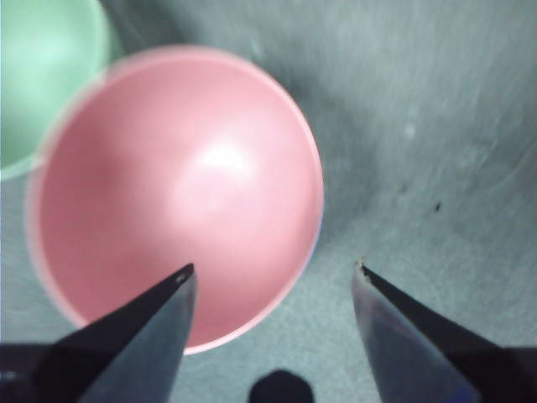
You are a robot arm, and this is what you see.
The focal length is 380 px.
I need the gripper to get closer to the green bowl @ 59,42. In the image, should it go down or up?
=> up
Someone wants to drag the green bowl @ 59,42 to the red bowl @ 185,161. Do they drag it right or left in the picture?
=> right
I need the image direction: is the green bowl @ 59,42 up or down from the red bowl @ 185,161 in this shot?
=> up
